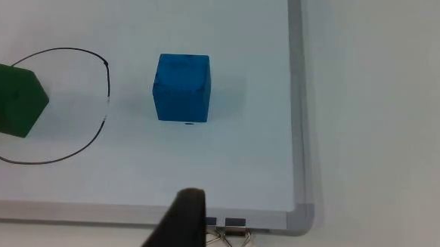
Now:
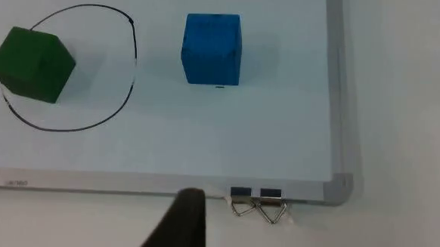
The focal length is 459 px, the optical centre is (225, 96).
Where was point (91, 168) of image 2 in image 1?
[58, 200]
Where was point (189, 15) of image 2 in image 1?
[161, 55]
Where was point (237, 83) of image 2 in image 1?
[205, 120]
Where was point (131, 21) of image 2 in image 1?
[106, 63]
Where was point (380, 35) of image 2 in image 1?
[338, 80]
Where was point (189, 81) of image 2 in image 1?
[159, 118]
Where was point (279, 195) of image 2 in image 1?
[243, 224]
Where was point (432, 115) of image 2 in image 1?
[386, 152]
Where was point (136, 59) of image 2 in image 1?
[109, 97]
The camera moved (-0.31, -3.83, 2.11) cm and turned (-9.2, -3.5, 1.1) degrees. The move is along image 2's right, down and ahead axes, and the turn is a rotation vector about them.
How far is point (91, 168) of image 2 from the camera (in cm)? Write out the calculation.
Match in image 1: (58, 200)
Lens distortion: small
With the camera's turn undone = (58, 200) rotated by (9.2, 3.5, -1.1) degrees = (94, 126)
Shift in y = 126 - 168 = -42 px
Pixels from centre = 126 - 96 = 30 px
Depth = (focal length × move down - pixels from centre × move ahead) / shift = (459 × (-3.83) - 30 × 2.11) / (-42) = (-1757.97 - 63.3) / (-42) = -1821.27 / (-42) = 43.4 cm
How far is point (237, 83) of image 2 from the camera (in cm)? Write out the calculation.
Match in image 1: (205, 120)
Lens distortion: small
With the camera's turn undone = (205, 120) rotated by (9.2, 3.5, -1.1) degrees = (233, 46)
Shift in y = 46 - 83 = -37 px
Pixels from centre = 46 - 96 = -50 px
Depth = (focal length × move down - pixels from centre × move ahead) / shift = (459 × (-3.83) - (-50) × 2.11) / (-37) = (-1757.97 - (-105.5)) / (-37) = -1652.47 / (-37) = 44.7 cm
